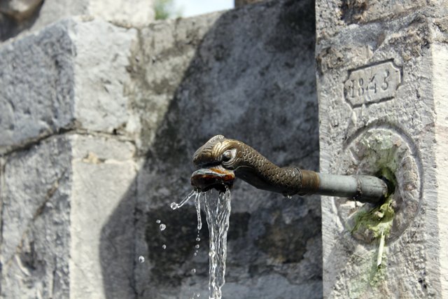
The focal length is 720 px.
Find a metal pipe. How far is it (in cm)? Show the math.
Location: (272, 176)
Edge pixels: (192, 160), (386, 194)
Span in pixels = √((386 - 192)² + (194 - 160)²) = 197 px
Physical span ≈ 26.3 cm
Distance = focal length × physical span / span in pixels = 720 × 26.3 / 197 = 96.1 cm
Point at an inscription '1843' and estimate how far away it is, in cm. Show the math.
Location: (372, 84)
Edge pixels: (344, 94), (400, 73)
Span in pixels = √((400 - 344)² + (94 - 73)²) = 60 px
Physical span ≈ 9.0 cm
Distance = focal length × physical span / span in pixels = 720 × 9.0 / 60 = 108.0 cm
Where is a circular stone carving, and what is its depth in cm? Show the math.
Location: (378, 162)
Edge pixels: (381, 127), (386, 241)
Span in pixels = √((386 - 381)² + (241 - 127)²) = 114 px
Physical span ≈ 16.6 cm
Distance = focal length × physical span / span in pixels = 720 × 16.6 / 114 = 104.8 cm
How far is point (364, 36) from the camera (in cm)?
109.4
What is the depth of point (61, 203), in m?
1.41
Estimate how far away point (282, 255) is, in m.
1.37
